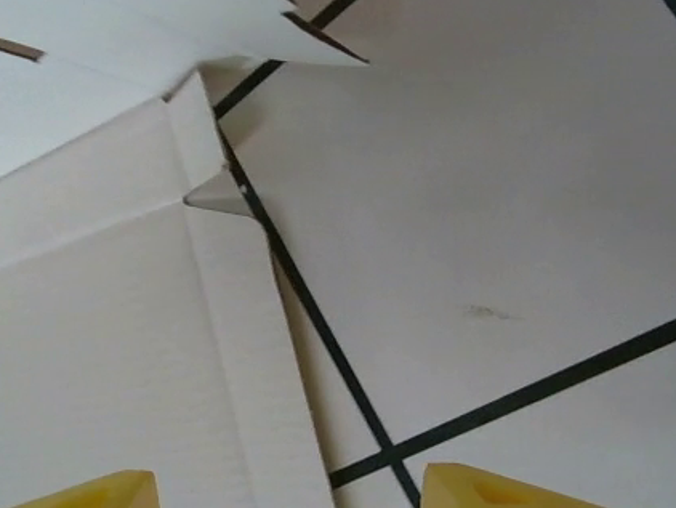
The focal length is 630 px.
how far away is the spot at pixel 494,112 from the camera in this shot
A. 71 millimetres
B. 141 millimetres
B.
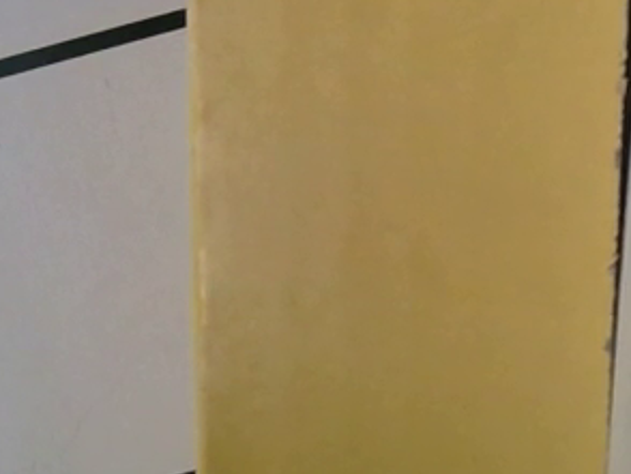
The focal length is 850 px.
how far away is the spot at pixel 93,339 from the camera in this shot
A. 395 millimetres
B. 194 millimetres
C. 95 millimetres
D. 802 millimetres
B.
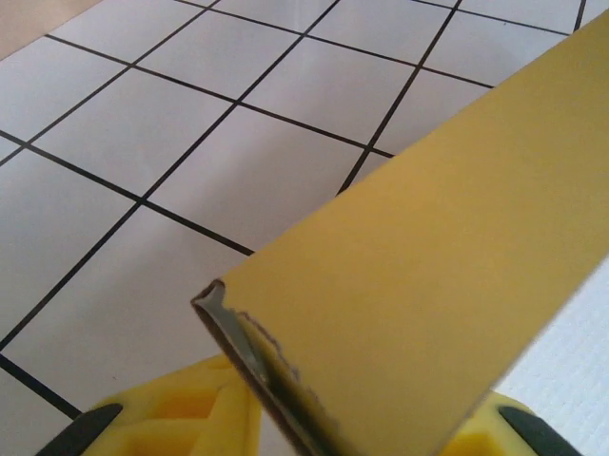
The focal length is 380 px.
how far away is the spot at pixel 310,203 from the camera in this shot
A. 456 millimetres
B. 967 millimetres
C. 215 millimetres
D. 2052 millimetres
C.
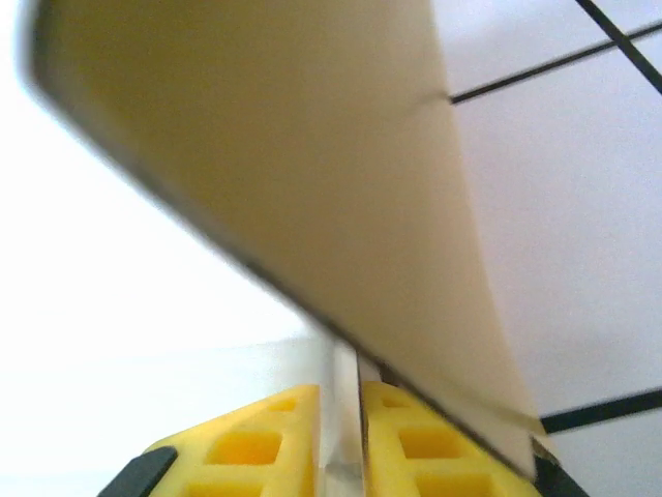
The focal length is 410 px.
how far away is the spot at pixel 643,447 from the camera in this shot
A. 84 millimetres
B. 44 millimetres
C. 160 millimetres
A.
